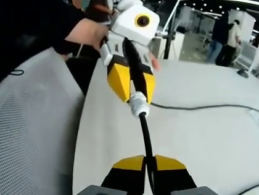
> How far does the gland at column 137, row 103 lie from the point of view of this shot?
0.5 ft
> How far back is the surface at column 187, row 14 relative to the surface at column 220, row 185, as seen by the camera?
13.9 ft
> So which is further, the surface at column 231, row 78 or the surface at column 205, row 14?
the surface at column 205, row 14
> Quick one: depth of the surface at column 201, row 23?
14.0 ft
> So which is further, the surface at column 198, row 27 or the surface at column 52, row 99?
the surface at column 198, row 27
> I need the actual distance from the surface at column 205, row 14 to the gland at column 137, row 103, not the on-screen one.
19.9 ft
